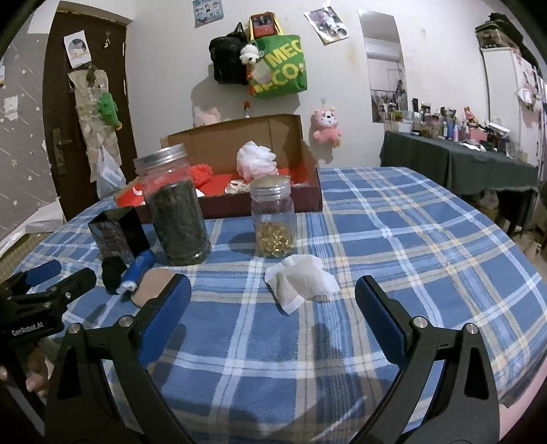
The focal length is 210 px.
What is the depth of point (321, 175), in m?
0.459
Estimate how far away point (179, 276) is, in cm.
10.4
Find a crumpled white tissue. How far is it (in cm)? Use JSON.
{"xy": [301, 278], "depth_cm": 16.3}
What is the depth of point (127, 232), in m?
0.214
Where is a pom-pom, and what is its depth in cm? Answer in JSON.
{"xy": [114, 275], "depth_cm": 17.0}
